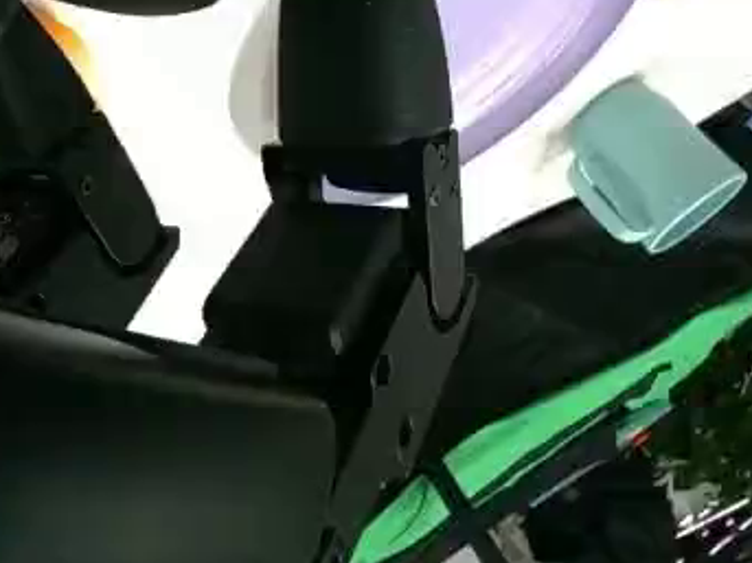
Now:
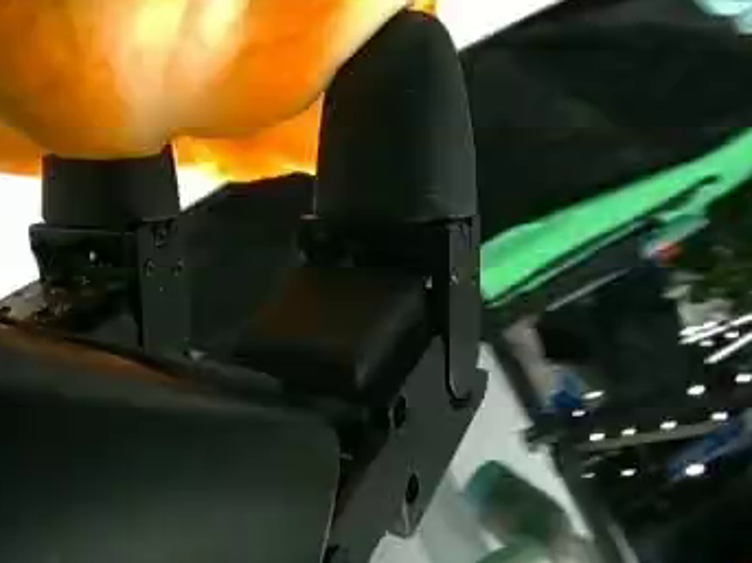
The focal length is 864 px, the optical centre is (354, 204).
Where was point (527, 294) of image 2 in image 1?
[509, 491]
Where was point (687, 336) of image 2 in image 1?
[683, 527]
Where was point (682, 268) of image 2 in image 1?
[661, 454]
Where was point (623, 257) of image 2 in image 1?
[598, 446]
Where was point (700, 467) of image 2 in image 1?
out of view
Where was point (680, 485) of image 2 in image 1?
out of view
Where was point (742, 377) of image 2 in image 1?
out of view
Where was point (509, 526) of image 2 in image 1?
out of view
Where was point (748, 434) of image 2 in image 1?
out of view
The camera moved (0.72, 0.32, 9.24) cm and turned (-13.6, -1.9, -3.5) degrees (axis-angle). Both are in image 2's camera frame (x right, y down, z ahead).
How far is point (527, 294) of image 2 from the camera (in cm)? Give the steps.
In image 1: (509, 491)
Lens distortion: small
With the camera's turn undone = (509, 491) rotated by (13.6, 1.9, 3.5) degrees = (520, 287)
Shift in x = 520 − 527 = -7 px, too small to triangulate
Estimated depth ≈ 132.2 cm
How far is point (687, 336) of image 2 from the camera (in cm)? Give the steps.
In image 1: (683, 527)
Lens distortion: small
With the camera's turn undone = (683, 527) rotated by (13.6, 1.9, 3.5) degrees = (682, 330)
Shift in y = 330 − 336 = -6 px, too small to triangulate
Estimated depth ≈ 413.5 cm
